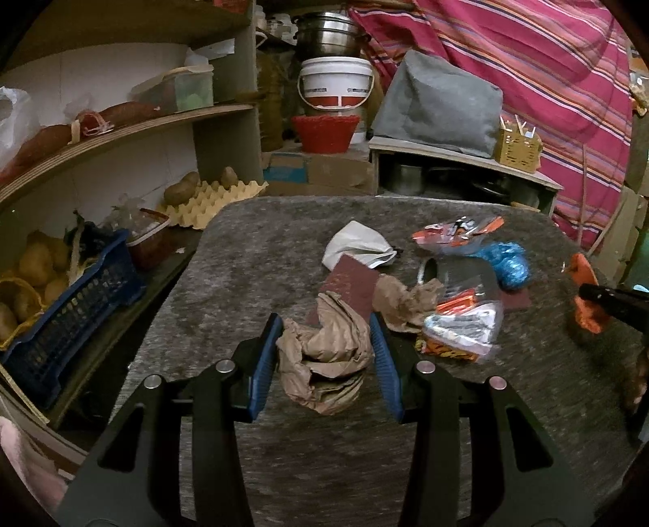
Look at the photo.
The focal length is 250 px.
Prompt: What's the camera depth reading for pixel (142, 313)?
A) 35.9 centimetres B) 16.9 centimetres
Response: A) 35.9 centimetres

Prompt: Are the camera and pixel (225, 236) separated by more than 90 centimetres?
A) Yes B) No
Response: B) No

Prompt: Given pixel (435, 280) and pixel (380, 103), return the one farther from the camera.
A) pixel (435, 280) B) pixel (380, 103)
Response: B) pixel (380, 103)

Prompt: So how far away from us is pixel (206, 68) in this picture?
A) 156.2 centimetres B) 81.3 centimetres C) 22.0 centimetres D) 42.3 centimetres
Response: D) 42.3 centimetres

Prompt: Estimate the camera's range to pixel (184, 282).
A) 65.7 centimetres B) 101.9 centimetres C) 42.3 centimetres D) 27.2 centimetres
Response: D) 27.2 centimetres

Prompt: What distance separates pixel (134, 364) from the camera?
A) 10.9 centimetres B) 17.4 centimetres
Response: B) 17.4 centimetres

